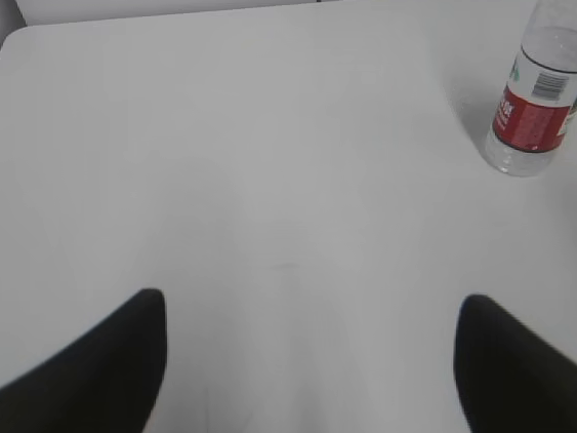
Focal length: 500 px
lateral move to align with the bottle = 7.1in to the right.
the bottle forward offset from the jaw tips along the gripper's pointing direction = 11.4in.
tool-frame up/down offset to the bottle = 0.5in up.
